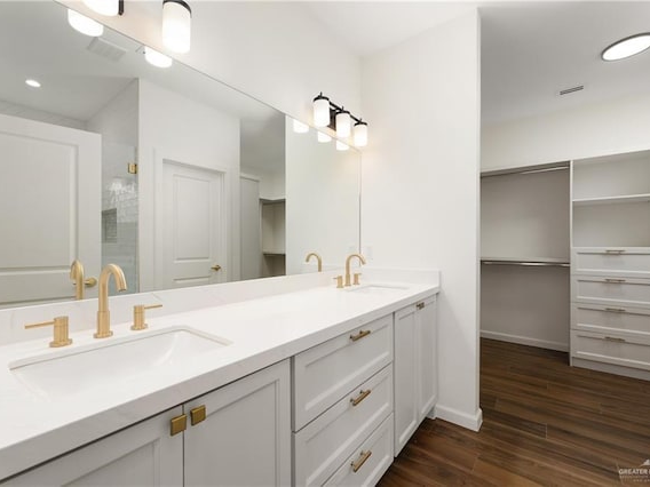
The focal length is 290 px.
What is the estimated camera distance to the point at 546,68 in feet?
8.37

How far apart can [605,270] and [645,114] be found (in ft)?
5.17

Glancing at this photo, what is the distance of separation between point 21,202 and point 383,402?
1554 millimetres

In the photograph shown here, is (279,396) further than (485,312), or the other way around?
(485,312)

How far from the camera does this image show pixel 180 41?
1133 millimetres

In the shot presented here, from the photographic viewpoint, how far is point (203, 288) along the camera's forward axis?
1316 mm

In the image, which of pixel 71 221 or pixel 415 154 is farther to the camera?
pixel 415 154

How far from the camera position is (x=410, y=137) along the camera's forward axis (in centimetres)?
218

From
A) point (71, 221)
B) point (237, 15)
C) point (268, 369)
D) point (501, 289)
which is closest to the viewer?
point (268, 369)

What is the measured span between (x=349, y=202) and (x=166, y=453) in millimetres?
2021

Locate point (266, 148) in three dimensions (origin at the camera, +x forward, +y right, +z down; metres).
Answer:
(1.67, -0.34, -0.54)

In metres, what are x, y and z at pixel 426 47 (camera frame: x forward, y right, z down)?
(2.11, 0.72, -1.40)

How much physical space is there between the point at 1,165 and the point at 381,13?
7.11ft

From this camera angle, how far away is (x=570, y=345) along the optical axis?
114 inches

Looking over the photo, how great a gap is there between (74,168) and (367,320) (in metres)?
1.20

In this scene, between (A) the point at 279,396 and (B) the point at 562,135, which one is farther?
(B) the point at 562,135

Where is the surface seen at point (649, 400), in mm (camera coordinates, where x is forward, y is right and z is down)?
(2256, 2425, 1179)

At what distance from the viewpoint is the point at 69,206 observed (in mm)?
947

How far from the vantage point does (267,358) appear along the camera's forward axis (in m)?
0.78

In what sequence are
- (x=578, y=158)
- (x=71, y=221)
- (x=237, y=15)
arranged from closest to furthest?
1. (x=71, y=221)
2. (x=237, y=15)
3. (x=578, y=158)

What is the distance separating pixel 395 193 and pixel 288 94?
103 centimetres

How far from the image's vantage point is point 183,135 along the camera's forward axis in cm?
128

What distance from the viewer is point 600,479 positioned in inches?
58.2
